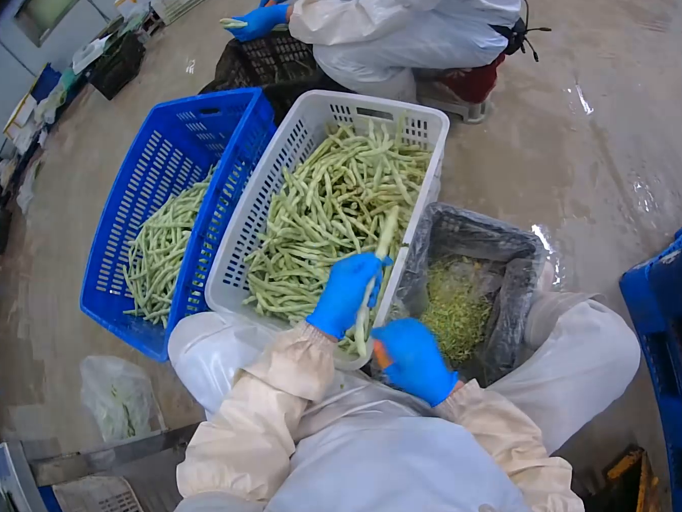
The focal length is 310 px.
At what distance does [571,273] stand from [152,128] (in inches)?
51.18

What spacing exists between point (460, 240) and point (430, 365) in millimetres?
424

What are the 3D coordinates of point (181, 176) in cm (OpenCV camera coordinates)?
(-55.6, -27.3, 94.6)

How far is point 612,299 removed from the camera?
0.61 meters

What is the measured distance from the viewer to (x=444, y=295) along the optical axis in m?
0.74

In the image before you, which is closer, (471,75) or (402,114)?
(402,114)

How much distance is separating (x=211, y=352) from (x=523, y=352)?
0.58m

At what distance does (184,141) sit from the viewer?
0.90 meters

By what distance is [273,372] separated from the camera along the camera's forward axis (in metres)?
0.34

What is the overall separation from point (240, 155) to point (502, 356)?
28.92 inches

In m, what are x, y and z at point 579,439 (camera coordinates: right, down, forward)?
(0.656, 0.522, 0.571)

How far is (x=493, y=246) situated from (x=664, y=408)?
760mm

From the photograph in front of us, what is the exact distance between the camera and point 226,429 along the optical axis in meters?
0.29

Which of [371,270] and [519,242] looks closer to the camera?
[371,270]

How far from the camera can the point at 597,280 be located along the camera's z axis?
0.65m

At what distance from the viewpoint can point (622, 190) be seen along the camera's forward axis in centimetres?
64.6

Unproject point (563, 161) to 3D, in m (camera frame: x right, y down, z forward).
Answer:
(0.663, -0.311, 0.742)

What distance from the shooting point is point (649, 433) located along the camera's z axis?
0.44m

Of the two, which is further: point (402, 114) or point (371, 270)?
point (402, 114)

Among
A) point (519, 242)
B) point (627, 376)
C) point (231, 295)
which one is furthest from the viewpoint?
point (231, 295)

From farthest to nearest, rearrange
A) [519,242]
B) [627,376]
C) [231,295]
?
[231,295] > [519,242] > [627,376]

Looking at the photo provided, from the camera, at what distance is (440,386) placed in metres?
0.36

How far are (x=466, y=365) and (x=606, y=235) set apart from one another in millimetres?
570
